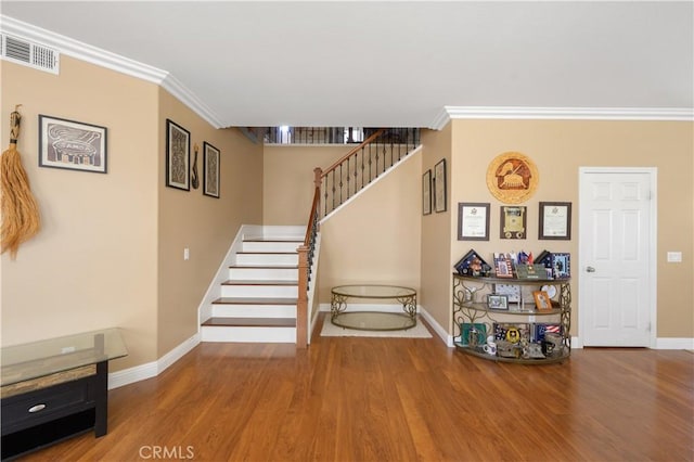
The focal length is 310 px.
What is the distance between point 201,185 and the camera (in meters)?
3.90

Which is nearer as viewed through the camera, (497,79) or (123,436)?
(123,436)

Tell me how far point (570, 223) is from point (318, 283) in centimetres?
356

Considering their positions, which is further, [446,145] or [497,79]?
[446,145]

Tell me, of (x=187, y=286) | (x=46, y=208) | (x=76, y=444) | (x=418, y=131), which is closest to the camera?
(x=76, y=444)

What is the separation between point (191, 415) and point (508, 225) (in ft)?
12.3

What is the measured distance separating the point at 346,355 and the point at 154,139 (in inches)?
117

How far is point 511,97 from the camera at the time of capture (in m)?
3.39

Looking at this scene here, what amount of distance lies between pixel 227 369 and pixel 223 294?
4.81 ft

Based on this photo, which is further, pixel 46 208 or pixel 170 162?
pixel 170 162

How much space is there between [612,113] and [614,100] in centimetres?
36

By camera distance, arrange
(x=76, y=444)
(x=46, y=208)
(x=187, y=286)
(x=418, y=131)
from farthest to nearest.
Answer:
(x=418, y=131)
(x=187, y=286)
(x=46, y=208)
(x=76, y=444)

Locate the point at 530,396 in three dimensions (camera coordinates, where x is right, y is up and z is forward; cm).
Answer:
(159, -143, 269)

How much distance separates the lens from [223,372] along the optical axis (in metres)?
3.08

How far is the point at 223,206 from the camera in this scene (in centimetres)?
461

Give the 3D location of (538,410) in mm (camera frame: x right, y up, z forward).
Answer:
(1523, -1429, 2480)

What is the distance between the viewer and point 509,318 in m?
3.77

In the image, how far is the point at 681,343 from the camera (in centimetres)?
377

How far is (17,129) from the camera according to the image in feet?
7.52

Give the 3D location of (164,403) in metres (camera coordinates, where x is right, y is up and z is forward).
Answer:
(-1.48, -1.40, 2.53)

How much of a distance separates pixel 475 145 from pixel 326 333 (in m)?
3.08

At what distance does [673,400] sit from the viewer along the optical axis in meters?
2.64

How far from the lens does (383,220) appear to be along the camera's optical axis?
17.7 feet
